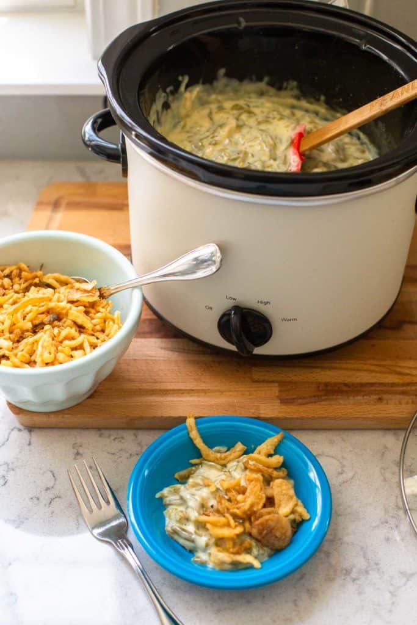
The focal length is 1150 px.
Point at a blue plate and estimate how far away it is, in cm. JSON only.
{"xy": [178, 459], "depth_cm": 97.1}
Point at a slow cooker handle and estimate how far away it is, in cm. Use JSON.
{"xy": [102, 143], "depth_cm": 104.2}
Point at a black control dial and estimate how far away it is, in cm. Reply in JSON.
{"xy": [244, 329], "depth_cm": 100.1}
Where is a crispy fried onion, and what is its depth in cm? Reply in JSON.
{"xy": [209, 451], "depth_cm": 96.2}
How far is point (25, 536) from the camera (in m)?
0.94
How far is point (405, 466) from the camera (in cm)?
100.1
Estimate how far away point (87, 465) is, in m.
0.99
